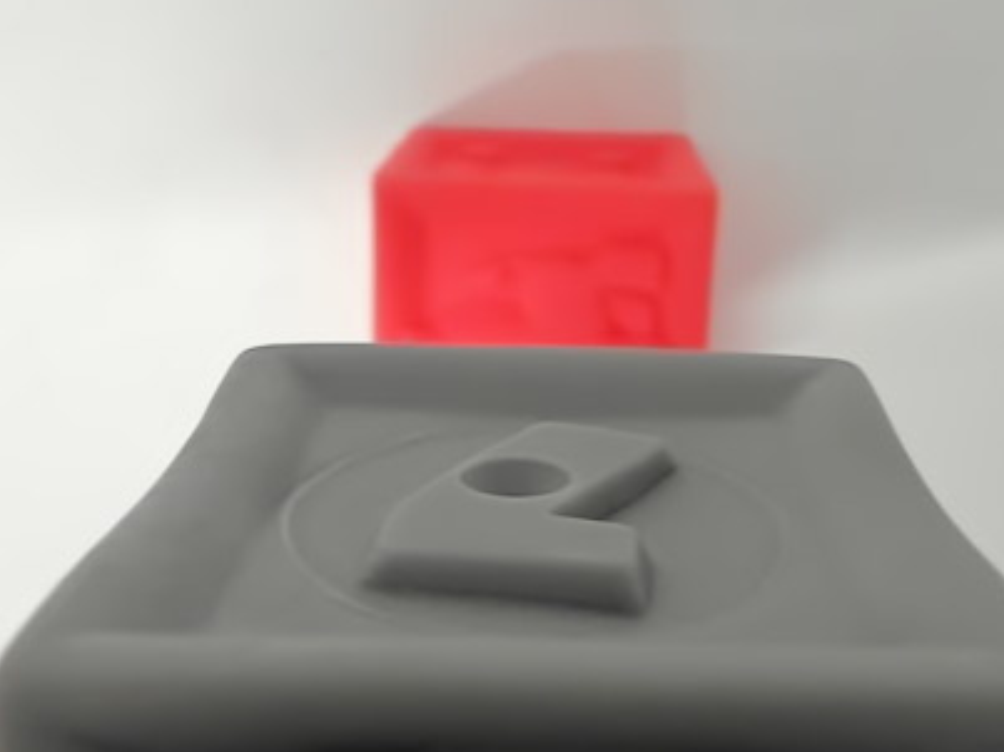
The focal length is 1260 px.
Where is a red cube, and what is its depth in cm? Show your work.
Location: (519, 235)
Opposite edges: (373, 233), (715, 241)
Size in pixels = √((715 - 373)² + (241 - 233)²) = 342 px
Physical size ≈ 5.3 cm
Distance = focal length × physical size / size in pixels = 1260 × 5.3 / 342 = 19.5 cm
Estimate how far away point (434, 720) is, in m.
0.069
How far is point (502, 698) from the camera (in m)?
0.070
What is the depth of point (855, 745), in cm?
7.1
